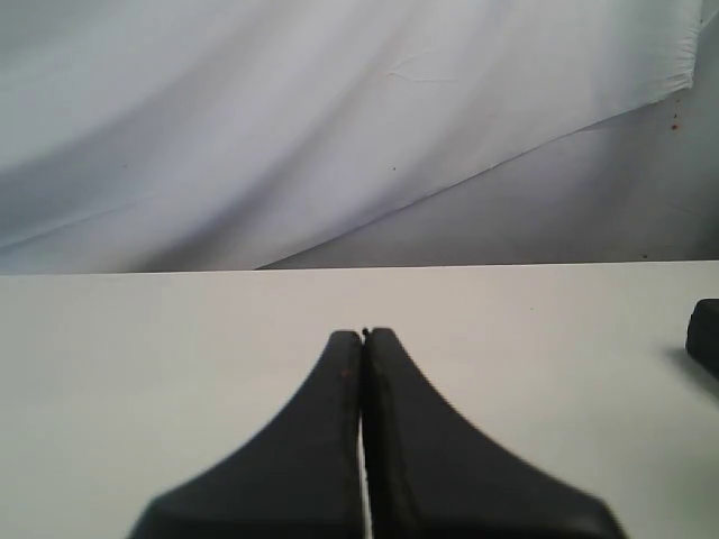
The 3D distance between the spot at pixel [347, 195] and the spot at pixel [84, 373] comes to 530 mm.
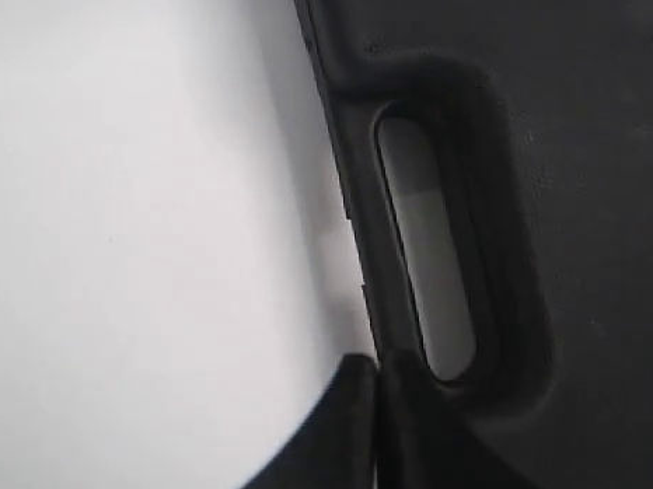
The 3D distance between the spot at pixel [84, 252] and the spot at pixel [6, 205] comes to 30 mm.
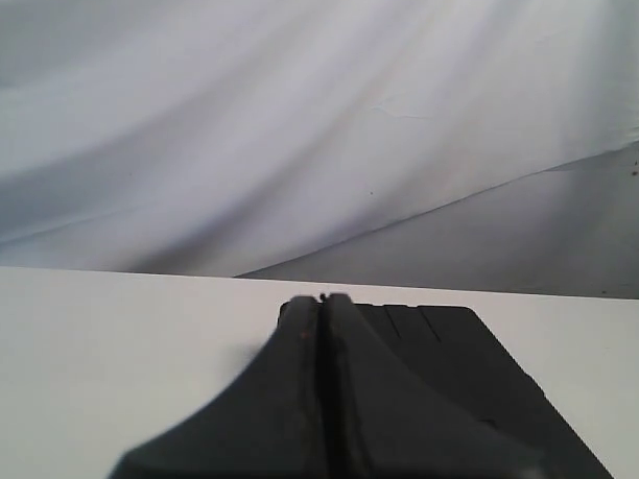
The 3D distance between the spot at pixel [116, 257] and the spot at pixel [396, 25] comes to 620 mm.
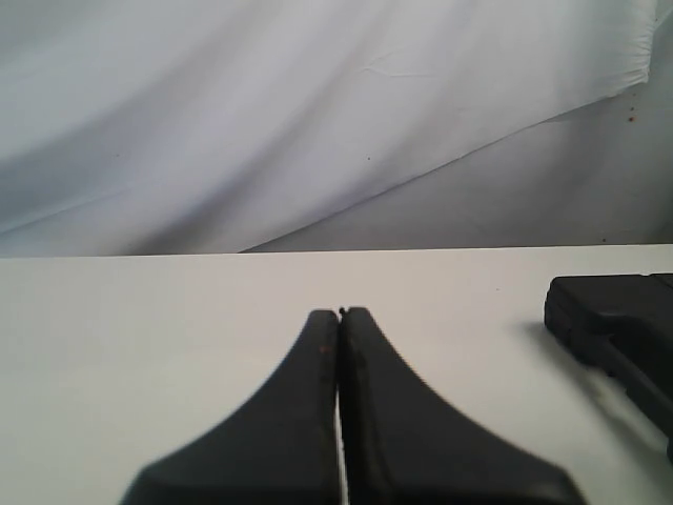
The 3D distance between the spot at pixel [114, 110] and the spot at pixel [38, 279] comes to 301 mm.
